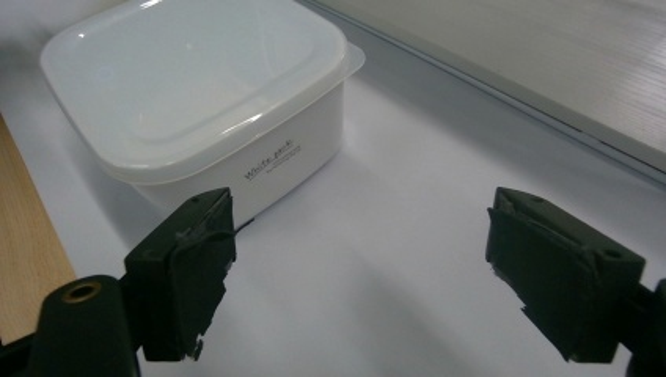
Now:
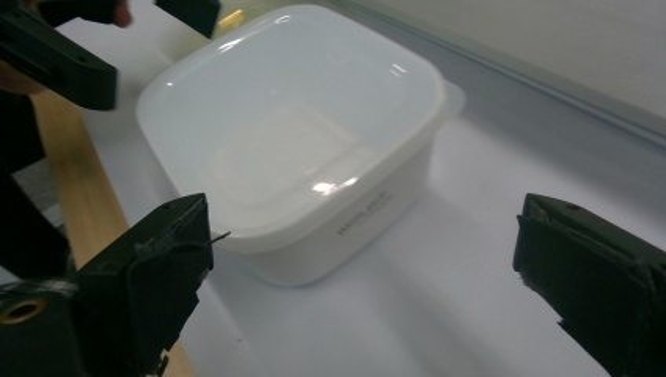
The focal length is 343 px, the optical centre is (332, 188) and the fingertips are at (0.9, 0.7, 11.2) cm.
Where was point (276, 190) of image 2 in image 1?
[179, 130]
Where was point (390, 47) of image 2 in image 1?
[298, 8]
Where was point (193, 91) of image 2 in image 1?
[108, 44]
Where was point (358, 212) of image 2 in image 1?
[266, 159]
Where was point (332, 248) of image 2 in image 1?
[242, 197]
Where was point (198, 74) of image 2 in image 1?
[114, 28]
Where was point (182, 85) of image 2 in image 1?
[96, 38]
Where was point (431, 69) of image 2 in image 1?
[335, 30]
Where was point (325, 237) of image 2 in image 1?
[231, 179]
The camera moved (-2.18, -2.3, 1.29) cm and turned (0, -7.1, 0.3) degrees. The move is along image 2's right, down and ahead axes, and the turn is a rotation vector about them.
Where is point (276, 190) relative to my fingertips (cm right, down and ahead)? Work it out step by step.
Same point in image 1: (179, 130)
Lens distortion: small
With the camera's turn undone = (179, 130) rotated by (0, 7.1, -0.3) degrees = (227, 133)
Shift in y = 133 − 190 = -57 px
Pixels from centre = 133 − 188 = -55 px
Depth = (focal length × move down − pixels from centre × move ahead) / shift = (343 × (-2.3) − (-55) × 1.29) / (-57) = (-788.9 − (-70.95)) / (-57) = -717.95 / (-57) = 12.6 cm
Right of the camera = (x − centre x) × depth / focal length = (276 − 332) × 12.6 / 343 = -2.1 cm
Down from the camera = (y − centre y) × depth / focal length = (190 − 188) × 12.6 / 343 = 0.1 cm
Offset = (right, down, depth) − fingertips = (-2.1, 0.1, 12.6) − (0.9, 0.7, 11.2) = (-3.0, -0.6, 1.4) cm
Between the fingers? maybe
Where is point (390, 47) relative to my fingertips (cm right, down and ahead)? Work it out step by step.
Same point in image 1: (298, 8)
Lens distortion: small
With the camera's turn undone = (298, 8) rotated by (0, 7.1, -0.3) degrees = (340, 9)
Shift in x = 340 − 390 = -50 px
Pixels from centre = 340 − 332 = 8 px
Depth = (focal length × move right − pixels from centre × move ahead) / shift = (343 × (-2.18) − 8 × 1.29) / (-50) = (-747.74 − 10.32) / (-50) = -758.06 / (-50) = 15.2 cm
Right of the camera = (x − centre x) × depth / focal length = (390 − 332) × 15.2 / 343 = 2.6 cm
Down from the camera = (y − centre y) × depth / focal length = (47 − 188) × 15.2 / 343 = -6.2 cm
Offset = (right, down, depth) − fingertips = (2.6, -6.2, 15.2) − (0.9, 0.7, 11.2) = (1.7, -6.9, 4.0) cm
Between the fingers? no
